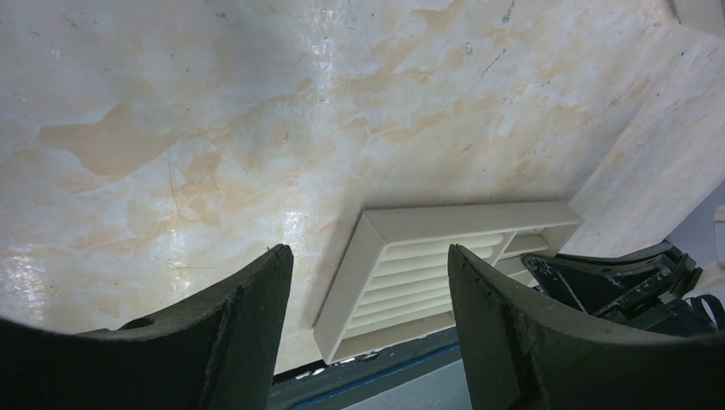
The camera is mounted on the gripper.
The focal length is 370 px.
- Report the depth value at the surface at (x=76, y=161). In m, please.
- About 0.140 m.
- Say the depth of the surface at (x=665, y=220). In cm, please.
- About 57.5 cm.
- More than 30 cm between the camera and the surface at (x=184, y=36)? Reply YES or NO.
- NO.
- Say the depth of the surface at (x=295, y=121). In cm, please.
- About 17.1 cm.
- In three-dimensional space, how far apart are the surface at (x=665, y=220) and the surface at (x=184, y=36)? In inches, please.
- About 27.6 in.
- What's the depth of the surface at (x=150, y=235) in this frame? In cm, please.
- About 17.6 cm.
